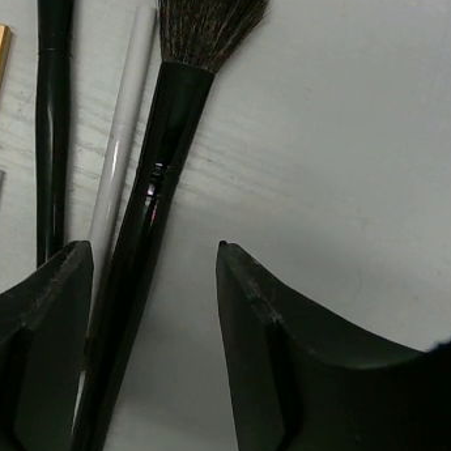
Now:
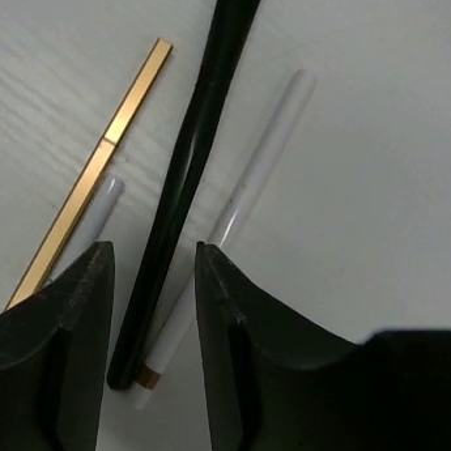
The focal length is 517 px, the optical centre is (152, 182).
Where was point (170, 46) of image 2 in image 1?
[4, 27]
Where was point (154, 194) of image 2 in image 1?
[31, 171]
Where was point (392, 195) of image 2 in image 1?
[268, 98]
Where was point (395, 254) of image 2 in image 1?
[287, 155]
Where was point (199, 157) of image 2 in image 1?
[59, 123]
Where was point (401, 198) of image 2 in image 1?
[278, 98]
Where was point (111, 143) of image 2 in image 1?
out of view
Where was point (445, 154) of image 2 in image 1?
[310, 41]
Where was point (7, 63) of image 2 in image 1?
out of view
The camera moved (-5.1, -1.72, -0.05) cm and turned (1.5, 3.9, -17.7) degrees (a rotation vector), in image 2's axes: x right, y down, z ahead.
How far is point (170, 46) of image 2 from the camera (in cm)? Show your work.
Match in image 1: (4, 27)
Lens distortion: small
Corrected for the turn = (4, 27) rotated by (-1.5, -3.9, 17.7) degrees = (20, -5)
Shift in x = 20 - 170 = -150 px
Pixels from centre = 20 - 152 = -132 px
Depth = (focal length * move right - pixels from centre * move ahead) / shift = (517 * (-5.1) - (-132) * (-0.05)) / (-150) = (-2636.7 - 6.6) / (-150) = -2643.3 / (-150) = 17.6 cm
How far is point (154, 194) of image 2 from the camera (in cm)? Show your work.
Match in image 1: (31, 171)
Lens distortion: small
Corrected for the turn = (31, 171) rotated by (-1.5, -3.9, 17.7) degrees = (1, 142)
Shift in x = 1 - 154 = -153 px
Pixels from centre = 1 - 152 = -151 px
Depth = (focal length * move right - pixels from centre * move ahead) / shift = (517 * (-5.1) - (-151) * (-0.05)) / (-153) = (-2636.7 - 7.55) / (-153) = -2644.25 / (-153) = 17.3 cm
